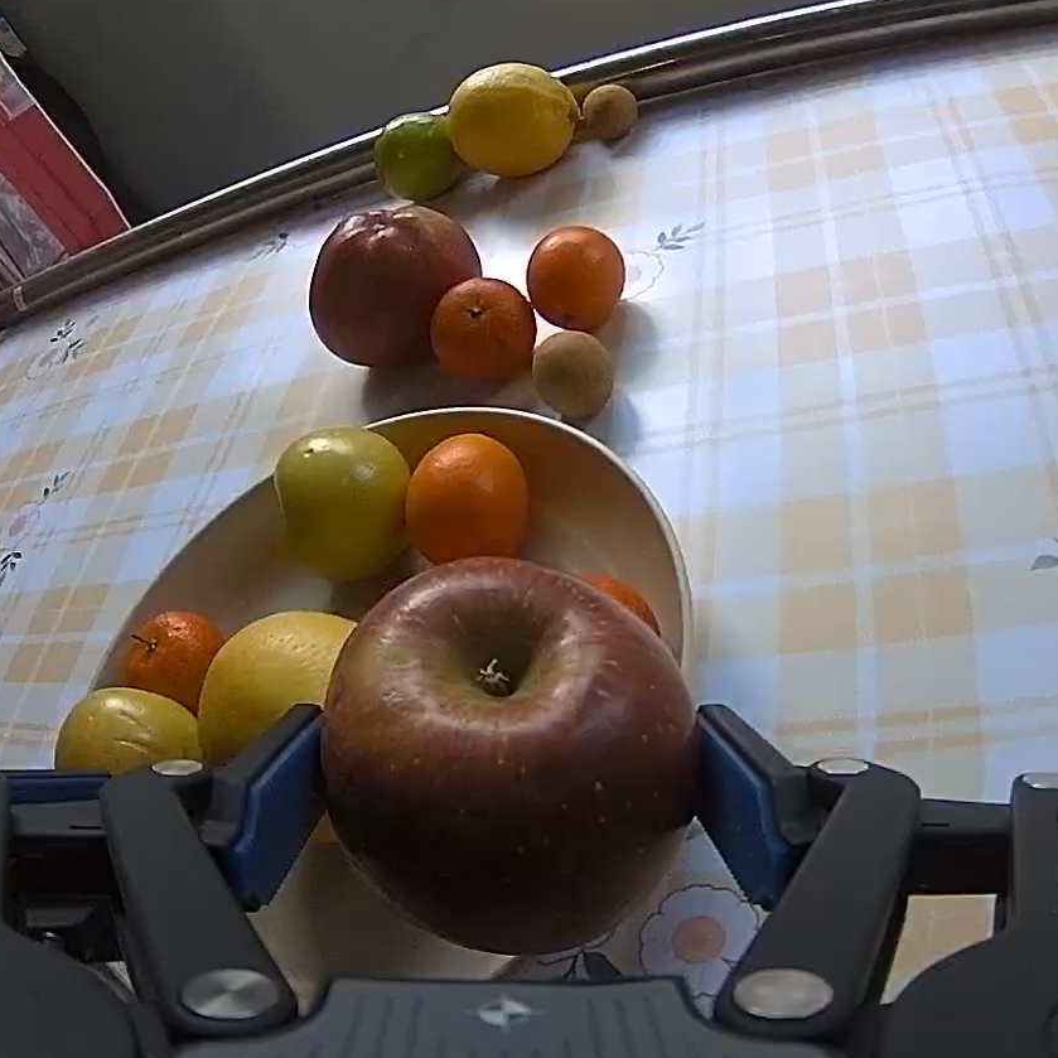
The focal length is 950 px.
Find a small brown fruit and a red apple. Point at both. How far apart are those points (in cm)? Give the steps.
Small brown fruit: at (570, 367), depth ~ 30.3 cm
Red apple: at (507, 726), depth ~ 11.4 cm
Offset in the image plane ~ 7.2 cm
Depth offset = 30.3 - 11.4 = 18.9 cm
Distance = sqrt(offset in the image plane**2 + depth offset**2) = sqrt(7.2**2 + 18.9**2) = 20.2 cm
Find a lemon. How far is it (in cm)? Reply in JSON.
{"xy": [513, 117], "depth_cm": 41.5}
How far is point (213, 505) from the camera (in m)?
0.374
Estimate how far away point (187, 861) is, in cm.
7.5
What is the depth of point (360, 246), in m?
0.344
